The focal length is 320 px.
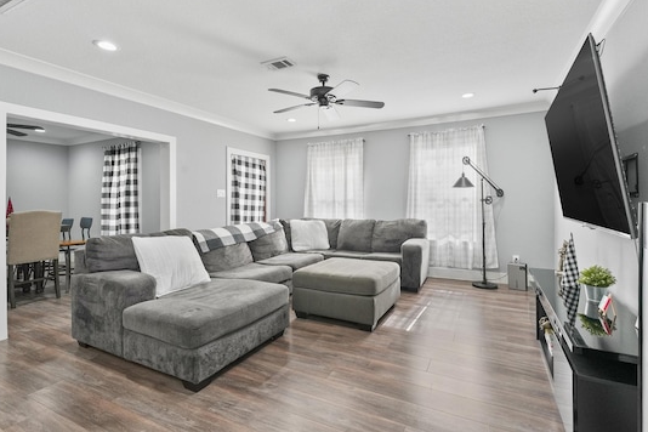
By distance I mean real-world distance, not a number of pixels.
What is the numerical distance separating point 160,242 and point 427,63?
2922 mm

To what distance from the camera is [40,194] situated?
6.52 metres

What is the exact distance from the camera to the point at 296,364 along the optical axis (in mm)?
2358

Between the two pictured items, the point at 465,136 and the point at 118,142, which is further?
the point at 118,142

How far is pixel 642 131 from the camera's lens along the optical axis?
1531 millimetres

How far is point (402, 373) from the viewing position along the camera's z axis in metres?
2.21

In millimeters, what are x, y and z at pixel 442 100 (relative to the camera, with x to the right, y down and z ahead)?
(1539, -1505, 4044)

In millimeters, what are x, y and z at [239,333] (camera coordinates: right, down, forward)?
(-591, 826, 2335)

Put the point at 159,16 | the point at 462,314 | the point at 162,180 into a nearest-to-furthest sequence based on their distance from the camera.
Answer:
the point at 159,16 < the point at 462,314 < the point at 162,180

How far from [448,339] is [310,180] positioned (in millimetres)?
3897

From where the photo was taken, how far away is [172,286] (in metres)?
2.70

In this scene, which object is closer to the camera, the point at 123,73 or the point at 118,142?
the point at 123,73

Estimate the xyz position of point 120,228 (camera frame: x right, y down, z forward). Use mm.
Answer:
(-3200, 189, 5225)

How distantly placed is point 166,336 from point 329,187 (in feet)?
13.4

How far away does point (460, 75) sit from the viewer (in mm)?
3244

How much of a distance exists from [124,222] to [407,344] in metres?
4.63

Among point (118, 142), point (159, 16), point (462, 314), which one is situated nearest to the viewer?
point (159, 16)

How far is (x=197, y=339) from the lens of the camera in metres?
2.02

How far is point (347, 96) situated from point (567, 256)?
2.85 m

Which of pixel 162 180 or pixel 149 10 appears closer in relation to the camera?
pixel 149 10

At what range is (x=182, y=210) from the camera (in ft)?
14.9

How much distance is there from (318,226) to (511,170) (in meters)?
2.95

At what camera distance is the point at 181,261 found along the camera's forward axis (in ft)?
9.32
